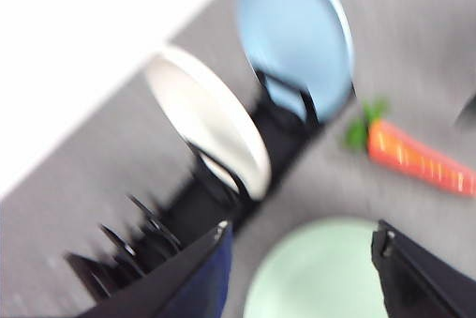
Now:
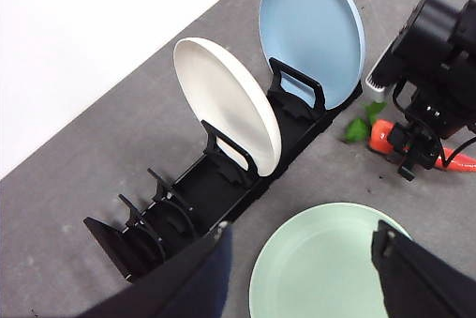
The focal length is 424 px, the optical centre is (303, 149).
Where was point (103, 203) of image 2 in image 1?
[90, 233]
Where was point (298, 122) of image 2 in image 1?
[289, 134]
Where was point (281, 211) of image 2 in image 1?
[275, 233]
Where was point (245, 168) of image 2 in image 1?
[234, 188]
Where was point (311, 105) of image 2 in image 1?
[302, 116]
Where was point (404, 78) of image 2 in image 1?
moved
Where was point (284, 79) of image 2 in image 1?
[271, 89]
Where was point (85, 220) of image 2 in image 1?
[69, 258]
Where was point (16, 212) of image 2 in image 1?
[2, 246]
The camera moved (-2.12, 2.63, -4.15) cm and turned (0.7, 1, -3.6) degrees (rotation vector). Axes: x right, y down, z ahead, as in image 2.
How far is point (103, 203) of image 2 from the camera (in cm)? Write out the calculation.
Match in image 1: (90, 233)
Lens distortion: small
Corrected for the turn = (90, 233) rotated by (-0.7, -1, 3.6) degrees = (75, 225)
Disparity in x = 75 − 103 = -28 px
Pixels from centre = 75 − 303 = -228 px
Depth = (focal length × move right − pixels from centre × move ahead) ÷ disparity = (424 × (-2.12) − (-228) × (-4.15)) ÷ (-28) = (-898.88 − 946.2) ÷ (-28) = -1845.08 ÷ (-28) = 65.9 cm
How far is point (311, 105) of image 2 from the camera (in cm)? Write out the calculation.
Match in image 1: (302, 116)
Lens distortion: small
Corrected for the turn = (302, 116) rotated by (-0.7, -1, 3.6) degrees = (297, 121)
Disparity in y = 121 − 105 = 16 px
Pixels from centre = 121 − 149 = -28 px
Depth = (focal length × move down − pixels from centre × move ahead) ÷ disparity = (424 × 2.63 − (-28) × (-4.15)) ÷ 16 = (1115.12 − 116.2) ÷ 16 = 998.92 ÷ 16 = 62.4 cm
